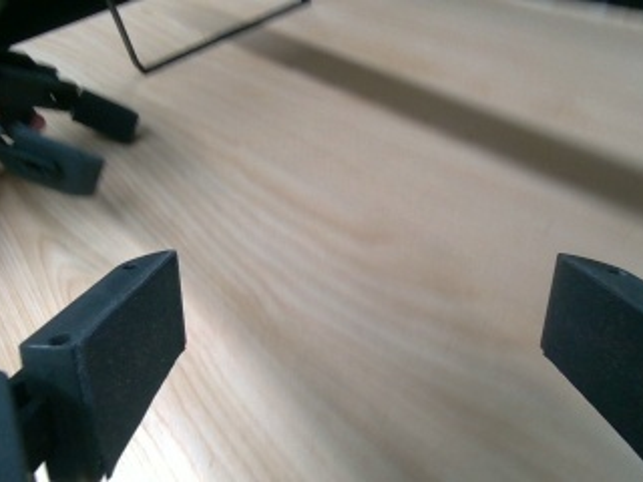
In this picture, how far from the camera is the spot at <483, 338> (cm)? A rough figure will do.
It's about 21 centimeters away.
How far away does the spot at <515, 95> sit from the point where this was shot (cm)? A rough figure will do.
34 centimeters.
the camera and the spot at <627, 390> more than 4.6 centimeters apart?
yes
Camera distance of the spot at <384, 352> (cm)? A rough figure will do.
Its depth is about 20 centimeters.
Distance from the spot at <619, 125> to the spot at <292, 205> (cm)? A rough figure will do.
Around 24 centimeters, point to point.
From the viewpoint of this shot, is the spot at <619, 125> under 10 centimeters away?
no
